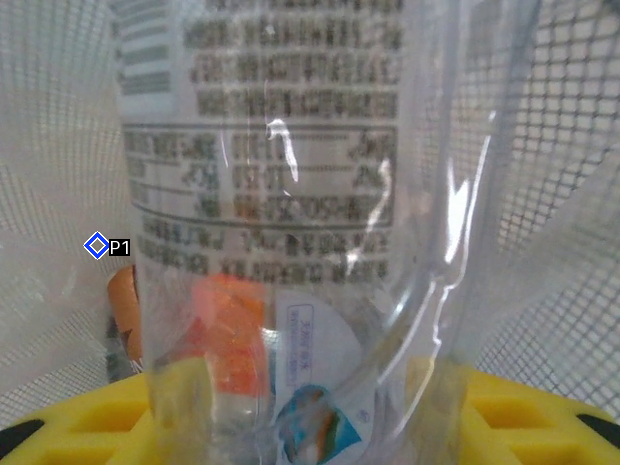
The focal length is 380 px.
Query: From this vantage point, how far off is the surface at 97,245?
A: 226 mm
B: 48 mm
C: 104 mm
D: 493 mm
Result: A
